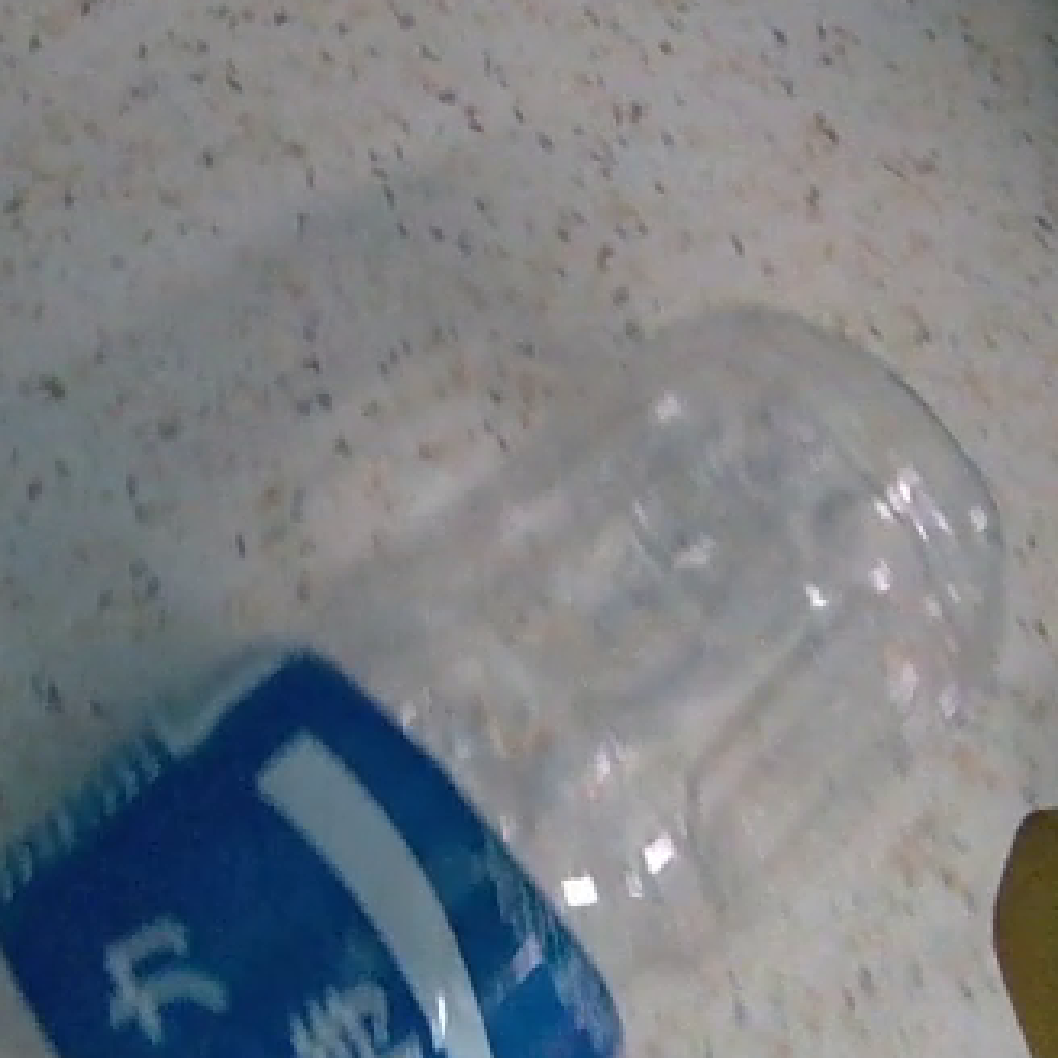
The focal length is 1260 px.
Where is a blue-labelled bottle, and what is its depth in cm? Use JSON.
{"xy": [453, 869], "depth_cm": 12.5}
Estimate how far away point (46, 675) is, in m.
0.180
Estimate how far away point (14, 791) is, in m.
0.176
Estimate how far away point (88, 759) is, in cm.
17.8
